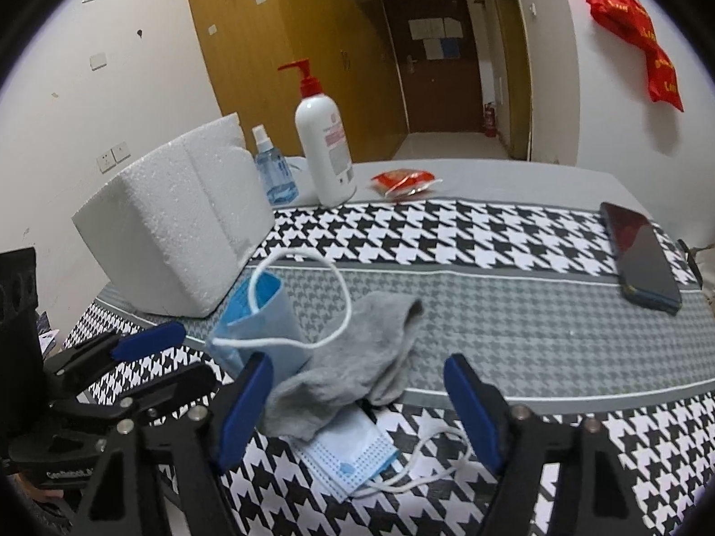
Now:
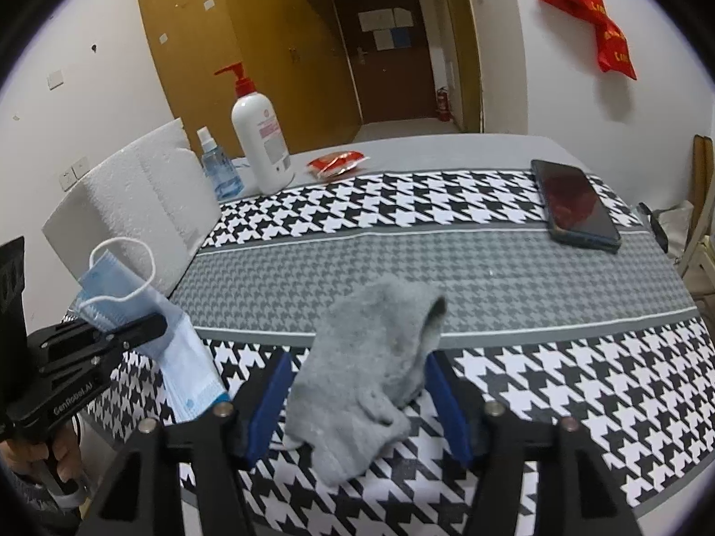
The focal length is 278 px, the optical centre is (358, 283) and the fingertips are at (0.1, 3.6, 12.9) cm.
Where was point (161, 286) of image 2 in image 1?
[206, 299]
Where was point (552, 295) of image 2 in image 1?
[623, 359]
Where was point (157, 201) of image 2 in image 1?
[208, 204]
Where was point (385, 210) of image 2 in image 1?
[463, 245]
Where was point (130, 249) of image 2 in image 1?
[174, 257]
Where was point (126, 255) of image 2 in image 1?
[168, 263]
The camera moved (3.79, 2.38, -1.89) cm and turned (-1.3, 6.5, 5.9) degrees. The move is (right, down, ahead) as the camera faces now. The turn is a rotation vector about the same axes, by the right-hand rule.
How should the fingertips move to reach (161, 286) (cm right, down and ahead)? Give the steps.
In image 1: (206, 299)
Lens distortion: too large to triangulate
Depth by eye ≈ 23.5 cm
Right of the camera ≈ -20.4 cm
Down from the camera ≈ 0.3 cm
From the fingertips = (right, down, depth) - fingertips = (-20.4, 0.3, 23.5) - (0.1, 3.6, 12.9) = (-20.5, -3.3, 10.6) cm
Between the fingers? no
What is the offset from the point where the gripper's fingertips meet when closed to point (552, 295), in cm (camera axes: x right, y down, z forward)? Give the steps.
In image 1: (623, 359)
Lens distortion: too large to triangulate
Depth by eye ≈ 15.9 cm
Right of the camera ≈ 13.7 cm
Down from the camera ≈ 0.8 cm
From the fingertips = (right, down, depth) - fingertips = (13.7, 0.8, 15.9) - (0.1, 3.6, 12.9) = (13.6, -2.8, 3.0) cm
Between the fingers? no
